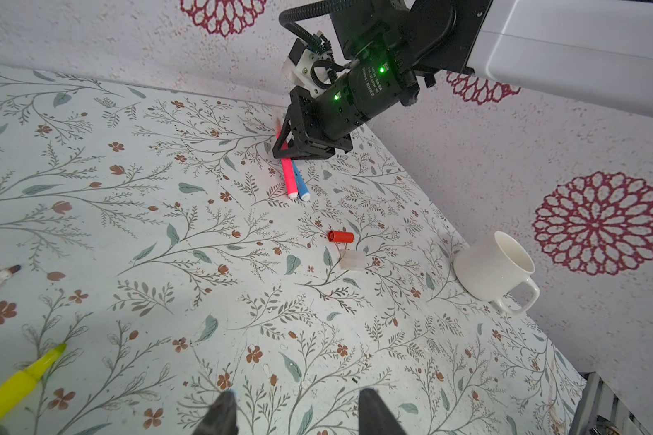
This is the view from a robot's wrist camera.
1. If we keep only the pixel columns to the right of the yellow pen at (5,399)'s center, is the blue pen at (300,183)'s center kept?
yes
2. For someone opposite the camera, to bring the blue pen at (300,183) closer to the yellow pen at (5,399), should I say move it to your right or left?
right
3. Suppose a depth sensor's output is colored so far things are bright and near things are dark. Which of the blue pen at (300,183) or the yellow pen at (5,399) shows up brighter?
the blue pen
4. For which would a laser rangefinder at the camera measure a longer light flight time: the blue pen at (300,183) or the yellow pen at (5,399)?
the blue pen
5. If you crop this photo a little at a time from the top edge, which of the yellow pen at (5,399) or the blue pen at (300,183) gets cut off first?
the blue pen
